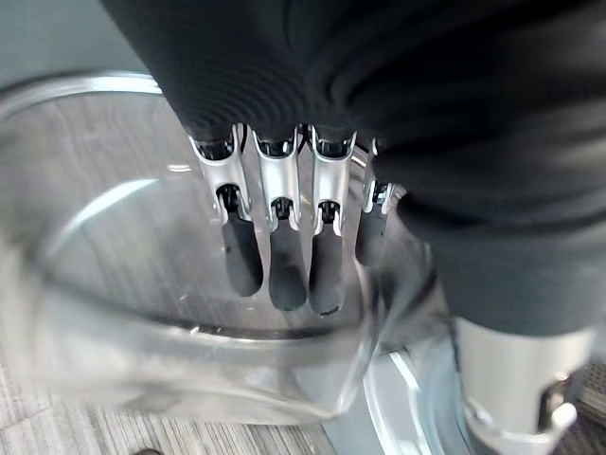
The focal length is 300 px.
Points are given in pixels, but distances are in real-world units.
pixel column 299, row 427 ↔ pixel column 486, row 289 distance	0.642 m.
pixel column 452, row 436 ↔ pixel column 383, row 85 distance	0.439 m.
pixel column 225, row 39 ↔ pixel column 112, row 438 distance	0.619 m.
